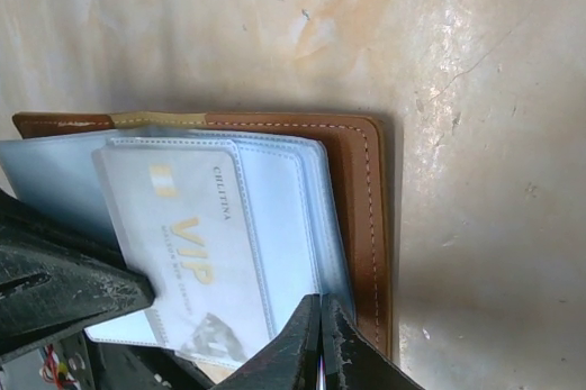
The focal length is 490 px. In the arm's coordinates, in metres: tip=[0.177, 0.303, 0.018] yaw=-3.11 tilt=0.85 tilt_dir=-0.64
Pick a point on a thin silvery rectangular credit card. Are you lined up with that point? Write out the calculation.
Thin silvery rectangular credit card: pixel (169, 187)
Spot straight below the gripper: (340, 293)
Gap right in the image ≈ -0.053 m
Gap up in the image ≈ 0.030 m
Image right, in the arm's axes = (cos(yaw), sin(yaw)) = (cos(-3.11), sin(-3.11)) = (-1.000, -0.032)
Image up, in the arm's axes = (-sin(yaw), cos(yaw)) = (0.032, -1.000)
Move = gap right × image right + gap up × image up = -0.053 × (-1.000, -0.032) + 0.030 × (0.032, -1.000) = (0.054, -0.028) m
New position = tip + move = (0.177, 0.303) + (0.054, -0.028) = (0.231, 0.275) m
Length of the move = √(0.054² + (-0.028)²) = 0.061 m
Lined up (within 0.02 m)? 0.061 ≥ 0.02, so no
